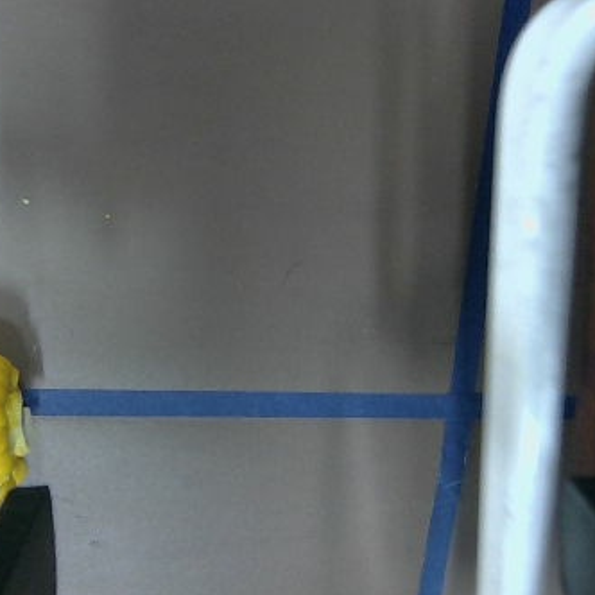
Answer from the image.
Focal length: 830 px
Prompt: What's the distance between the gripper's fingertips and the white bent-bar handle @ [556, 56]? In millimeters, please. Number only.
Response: 94

